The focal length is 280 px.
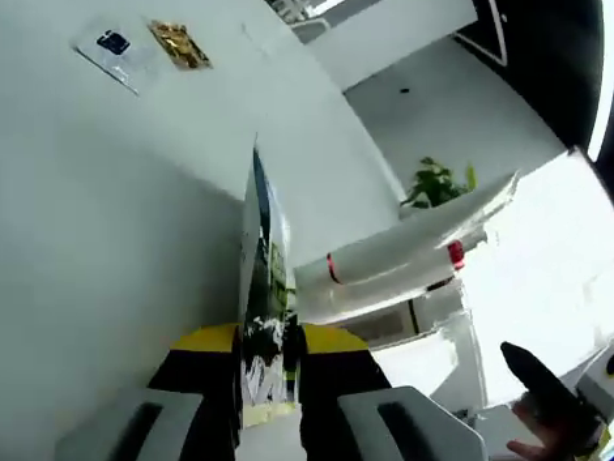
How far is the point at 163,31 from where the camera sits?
7.12 inches

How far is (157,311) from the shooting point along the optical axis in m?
0.110

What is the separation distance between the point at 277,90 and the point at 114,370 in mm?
399

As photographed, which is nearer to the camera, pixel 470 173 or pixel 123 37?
pixel 123 37

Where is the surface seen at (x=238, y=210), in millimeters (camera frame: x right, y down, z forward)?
(-48, -13, 189)

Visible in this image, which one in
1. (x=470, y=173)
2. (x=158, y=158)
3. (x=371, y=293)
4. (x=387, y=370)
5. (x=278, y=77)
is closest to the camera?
(x=158, y=158)

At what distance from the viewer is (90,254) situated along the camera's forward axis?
9.0cm

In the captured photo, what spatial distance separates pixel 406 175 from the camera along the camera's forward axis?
2729 mm

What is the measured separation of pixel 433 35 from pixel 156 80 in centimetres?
328.5

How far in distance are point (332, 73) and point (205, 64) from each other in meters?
2.885

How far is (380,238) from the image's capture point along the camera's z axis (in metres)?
0.193

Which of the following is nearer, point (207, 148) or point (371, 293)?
point (207, 148)

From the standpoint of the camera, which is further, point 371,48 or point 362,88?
point 362,88

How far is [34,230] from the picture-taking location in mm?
69

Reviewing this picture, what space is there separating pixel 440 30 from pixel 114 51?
334.6 centimetres

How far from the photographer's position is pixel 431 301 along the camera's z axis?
0.566 ft

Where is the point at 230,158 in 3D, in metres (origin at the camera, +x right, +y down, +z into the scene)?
(-0.060, -0.056, 0.207)

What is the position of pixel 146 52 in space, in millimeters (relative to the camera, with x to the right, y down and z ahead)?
(-123, -138, 156)

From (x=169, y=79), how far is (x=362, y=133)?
0.978 meters

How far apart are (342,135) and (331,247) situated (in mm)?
432

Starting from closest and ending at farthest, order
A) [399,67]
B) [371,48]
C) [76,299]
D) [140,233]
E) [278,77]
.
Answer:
[76,299] → [140,233] → [278,77] → [371,48] → [399,67]

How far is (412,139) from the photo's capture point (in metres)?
2.794

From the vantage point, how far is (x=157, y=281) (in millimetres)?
116
